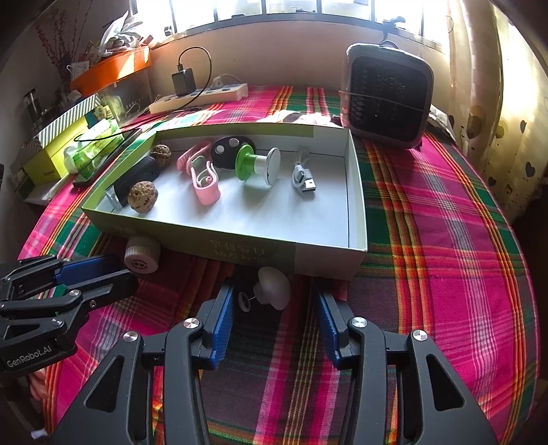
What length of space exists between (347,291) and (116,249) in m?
0.19

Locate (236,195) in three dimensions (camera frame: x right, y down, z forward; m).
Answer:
(-0.032, -0.030, 0.182)

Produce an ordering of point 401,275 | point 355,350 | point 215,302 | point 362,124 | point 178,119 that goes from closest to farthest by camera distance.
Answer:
1. point 355,350
2. point 215,302
3. point 401,275
4. point 362,124
5. point 178,119

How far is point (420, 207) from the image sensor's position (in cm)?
16.4

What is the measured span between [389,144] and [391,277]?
0.19 m

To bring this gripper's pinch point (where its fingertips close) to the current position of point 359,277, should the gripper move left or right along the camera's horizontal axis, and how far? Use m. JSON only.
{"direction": "right", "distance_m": 0.057}

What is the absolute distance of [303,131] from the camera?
199 millimetres

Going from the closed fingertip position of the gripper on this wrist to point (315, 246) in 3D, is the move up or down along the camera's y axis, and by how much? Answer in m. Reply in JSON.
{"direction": "up", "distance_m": 0.028}

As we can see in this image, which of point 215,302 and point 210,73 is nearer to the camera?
point 215,302

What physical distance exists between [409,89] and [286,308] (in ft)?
0.84

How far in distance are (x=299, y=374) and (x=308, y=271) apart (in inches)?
2.44

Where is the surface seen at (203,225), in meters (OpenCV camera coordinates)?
(-0.055, -0.004, 0.163)

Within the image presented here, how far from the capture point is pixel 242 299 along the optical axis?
0.12 m

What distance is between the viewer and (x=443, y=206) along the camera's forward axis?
164mm

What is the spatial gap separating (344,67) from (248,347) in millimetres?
298

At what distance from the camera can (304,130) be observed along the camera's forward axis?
198mm

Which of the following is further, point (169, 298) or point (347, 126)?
point (347, 126)

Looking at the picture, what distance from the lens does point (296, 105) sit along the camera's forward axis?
34.1 centimetres

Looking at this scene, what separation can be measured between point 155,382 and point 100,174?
32.1cm

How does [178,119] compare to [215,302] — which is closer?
[215,302]

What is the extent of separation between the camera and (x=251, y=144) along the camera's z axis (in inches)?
8.01

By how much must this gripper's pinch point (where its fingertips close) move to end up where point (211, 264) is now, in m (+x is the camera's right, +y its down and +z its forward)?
(-0.044, -0.012, 0.013)

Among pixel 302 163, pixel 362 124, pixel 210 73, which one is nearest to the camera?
pixel 302 163

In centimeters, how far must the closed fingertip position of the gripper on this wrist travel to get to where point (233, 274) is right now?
2.9

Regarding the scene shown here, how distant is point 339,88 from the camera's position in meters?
0.43

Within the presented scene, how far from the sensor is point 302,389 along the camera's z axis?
0.291 ft

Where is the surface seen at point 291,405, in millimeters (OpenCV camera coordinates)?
(10, 94, 83)
